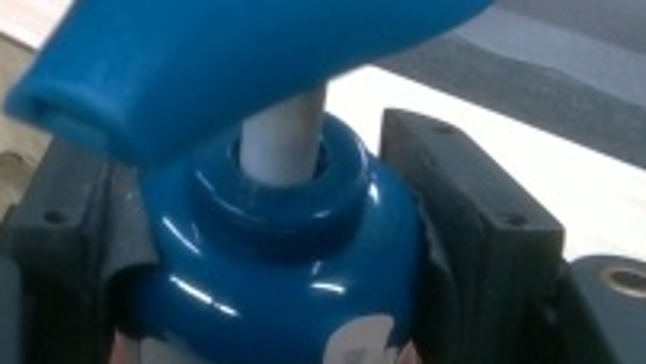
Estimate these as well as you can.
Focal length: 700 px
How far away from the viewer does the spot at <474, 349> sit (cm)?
around 7.8 cm
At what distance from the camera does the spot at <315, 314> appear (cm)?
around 6.9 cm
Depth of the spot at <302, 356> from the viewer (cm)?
around 6.8 cm
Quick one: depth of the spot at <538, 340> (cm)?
around 7.6 cm
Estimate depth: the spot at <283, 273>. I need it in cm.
around 6.9 cm
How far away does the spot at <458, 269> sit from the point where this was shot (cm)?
around 8.0 cm
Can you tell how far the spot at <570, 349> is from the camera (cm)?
around 7.1 cm
